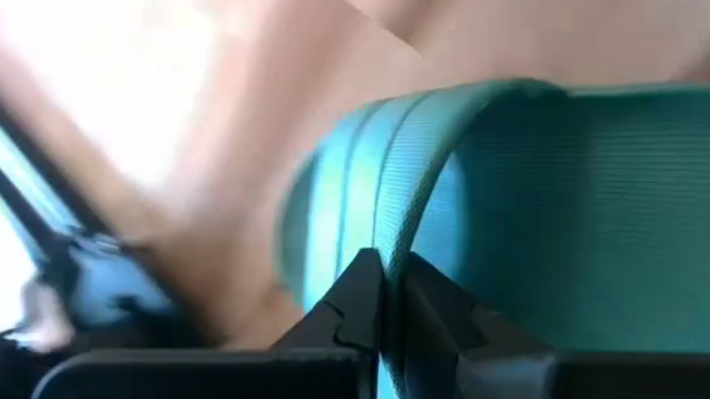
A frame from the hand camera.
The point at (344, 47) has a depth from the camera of 20 centimetres.
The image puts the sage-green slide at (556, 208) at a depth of 14 centimetres.
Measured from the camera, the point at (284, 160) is 22 centimetres away.
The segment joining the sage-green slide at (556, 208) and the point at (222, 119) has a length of 18 centimetres.
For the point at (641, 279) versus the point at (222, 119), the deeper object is the point at (222, 119).
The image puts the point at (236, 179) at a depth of 24 centimetres.
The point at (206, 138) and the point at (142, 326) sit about 12 centimetres from each other.
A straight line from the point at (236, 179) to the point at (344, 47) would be 10 centimetres long.
